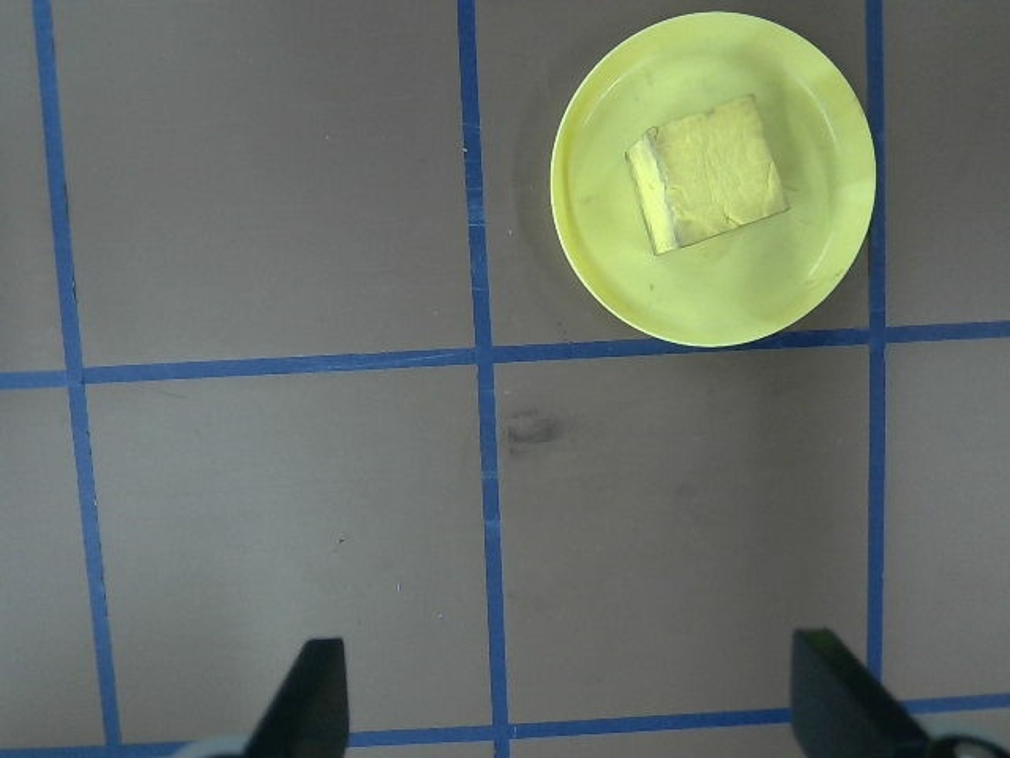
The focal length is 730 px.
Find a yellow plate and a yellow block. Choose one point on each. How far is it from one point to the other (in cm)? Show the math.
Yellow plate: at (614, 269), depth ~ 43.2 cm
Yellow block: at (709, 174), depth ~ 37.1 cm
Offset across the image ~ 5.6 cm
Depth offset = 43.2 - 37.1 = 6.1 cm
Total distance = sqrt(offset across the image**2 + depth offset**2) = sqrt(5.6**2 + 6.1**2) = 8.3 cm
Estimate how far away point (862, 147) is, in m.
0.416
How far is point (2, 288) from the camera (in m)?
0.428
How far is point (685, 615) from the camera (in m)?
0.457
